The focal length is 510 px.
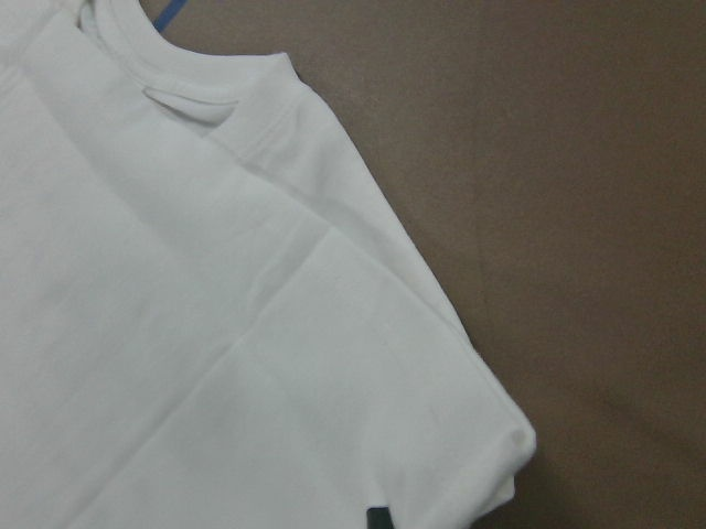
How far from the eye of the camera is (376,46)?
232mm

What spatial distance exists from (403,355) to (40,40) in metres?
0.29

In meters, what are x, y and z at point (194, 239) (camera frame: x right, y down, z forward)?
(-0.071, -0.010, 0.227)

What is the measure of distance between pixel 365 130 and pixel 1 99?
0.23 meters

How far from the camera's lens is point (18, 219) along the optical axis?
0.27 metres

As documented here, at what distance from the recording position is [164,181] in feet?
0.79

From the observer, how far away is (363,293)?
0.20 m

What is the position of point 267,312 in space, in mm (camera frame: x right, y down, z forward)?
(-35, 20, 208)

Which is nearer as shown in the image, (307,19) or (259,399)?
(259,399)

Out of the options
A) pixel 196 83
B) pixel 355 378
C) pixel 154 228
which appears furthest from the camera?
pixel 196 83

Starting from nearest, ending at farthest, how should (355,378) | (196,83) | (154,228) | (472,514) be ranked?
(472,514)
(355,378)
(154,228)
(196,83)

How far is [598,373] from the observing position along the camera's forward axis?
0.557 ft

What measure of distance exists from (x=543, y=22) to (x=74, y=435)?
266 mm

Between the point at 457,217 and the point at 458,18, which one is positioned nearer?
the point at 457,217

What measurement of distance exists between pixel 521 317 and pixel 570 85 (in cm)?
9.5

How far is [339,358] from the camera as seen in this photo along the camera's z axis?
194 millimetres

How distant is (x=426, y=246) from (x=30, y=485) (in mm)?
201

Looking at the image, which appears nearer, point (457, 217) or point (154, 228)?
point (457, 217)

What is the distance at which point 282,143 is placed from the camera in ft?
0.74

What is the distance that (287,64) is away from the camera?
23.8 cm

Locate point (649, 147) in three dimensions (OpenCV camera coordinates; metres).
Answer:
(0.107, -0.042, 0.185)

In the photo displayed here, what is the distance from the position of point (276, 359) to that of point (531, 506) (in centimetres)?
10.4

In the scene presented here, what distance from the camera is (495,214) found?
19.5 centimetres
